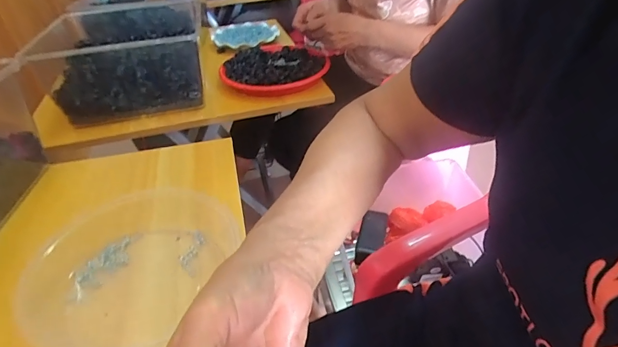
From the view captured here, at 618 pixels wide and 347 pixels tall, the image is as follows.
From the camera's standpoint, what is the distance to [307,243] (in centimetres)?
25.7

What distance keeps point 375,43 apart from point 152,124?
47.5cm

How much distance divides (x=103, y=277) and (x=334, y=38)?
604mm

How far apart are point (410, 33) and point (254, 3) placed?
2.967 feet

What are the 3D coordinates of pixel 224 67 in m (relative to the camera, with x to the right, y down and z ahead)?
(-0.188, -0.237, 0.822)

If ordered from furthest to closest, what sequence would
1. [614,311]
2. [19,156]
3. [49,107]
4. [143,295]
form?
[49,107]
[19,156]
[143,295]
[614,311]

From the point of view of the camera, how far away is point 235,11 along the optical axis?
148.5cm

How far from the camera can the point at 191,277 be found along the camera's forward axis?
370mm

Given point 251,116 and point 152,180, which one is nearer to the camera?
point 152,180

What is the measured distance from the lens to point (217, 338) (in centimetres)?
18.1

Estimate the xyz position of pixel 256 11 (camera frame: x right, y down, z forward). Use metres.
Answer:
(-0.208, -0.638, 1.456)

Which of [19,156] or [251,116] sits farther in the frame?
[251,116]

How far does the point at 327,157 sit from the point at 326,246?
90 millimetres

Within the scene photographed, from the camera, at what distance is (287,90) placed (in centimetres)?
73.5

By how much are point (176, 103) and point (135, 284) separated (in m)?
0.459

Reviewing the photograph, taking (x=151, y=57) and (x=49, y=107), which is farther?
(x=151, y=57)

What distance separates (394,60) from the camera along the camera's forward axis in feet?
2.703

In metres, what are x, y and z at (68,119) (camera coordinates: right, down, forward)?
(-0.444, -0.099, 0.678)

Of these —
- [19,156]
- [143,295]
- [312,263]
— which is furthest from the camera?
[19,156]

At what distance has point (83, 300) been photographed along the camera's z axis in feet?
1.114

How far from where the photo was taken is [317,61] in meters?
0.793

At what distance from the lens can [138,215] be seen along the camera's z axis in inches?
16.23
